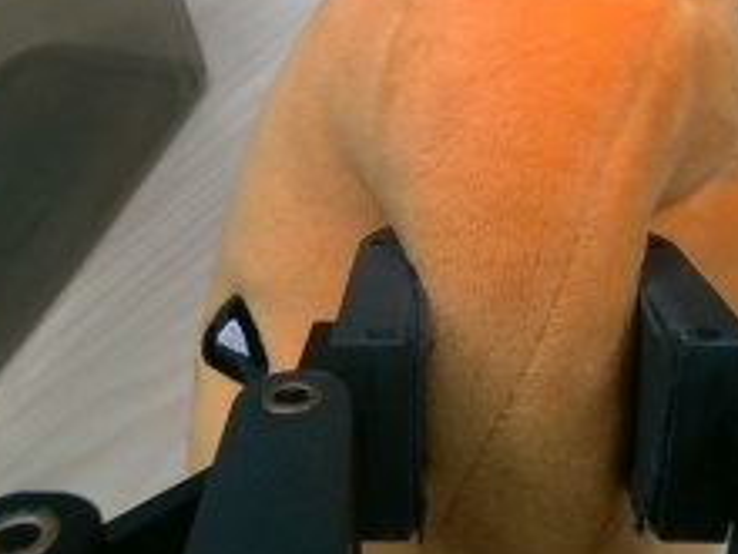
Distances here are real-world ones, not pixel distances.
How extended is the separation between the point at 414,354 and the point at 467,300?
0.01 meters

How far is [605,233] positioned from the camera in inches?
3.20

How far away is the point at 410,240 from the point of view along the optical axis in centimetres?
8.9

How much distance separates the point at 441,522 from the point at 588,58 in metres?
0.06

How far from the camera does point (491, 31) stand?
8.4cm

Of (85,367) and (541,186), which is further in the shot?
(85,367)

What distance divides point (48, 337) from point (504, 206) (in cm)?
23.6

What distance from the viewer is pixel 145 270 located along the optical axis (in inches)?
11.26

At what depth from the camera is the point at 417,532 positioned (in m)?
0.09

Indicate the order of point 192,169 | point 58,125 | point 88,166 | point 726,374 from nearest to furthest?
point 726,374 → point 58,125 → point 88,166 → point 192,169

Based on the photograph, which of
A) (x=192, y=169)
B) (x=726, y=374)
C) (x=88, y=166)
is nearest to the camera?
(x=726, y=374)

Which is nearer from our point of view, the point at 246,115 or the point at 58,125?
the point at 58,125

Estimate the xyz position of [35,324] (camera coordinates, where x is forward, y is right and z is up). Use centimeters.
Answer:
(28.2, -12.1, -1.7)

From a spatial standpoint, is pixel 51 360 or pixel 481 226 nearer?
pixel 481 226

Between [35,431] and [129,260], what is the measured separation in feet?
0.23

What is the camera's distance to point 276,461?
6.3 cm

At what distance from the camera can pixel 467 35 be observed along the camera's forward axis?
0.279ft

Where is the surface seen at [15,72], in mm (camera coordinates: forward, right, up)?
(240, -111, 65)

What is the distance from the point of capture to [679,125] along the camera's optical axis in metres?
0.09

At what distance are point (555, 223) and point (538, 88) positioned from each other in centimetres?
1.6

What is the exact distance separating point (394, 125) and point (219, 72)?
28.0 centimetres

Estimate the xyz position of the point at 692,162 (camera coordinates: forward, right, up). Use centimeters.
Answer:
(9.5, 4.4, 1.6)

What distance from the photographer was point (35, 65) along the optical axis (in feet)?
0.81
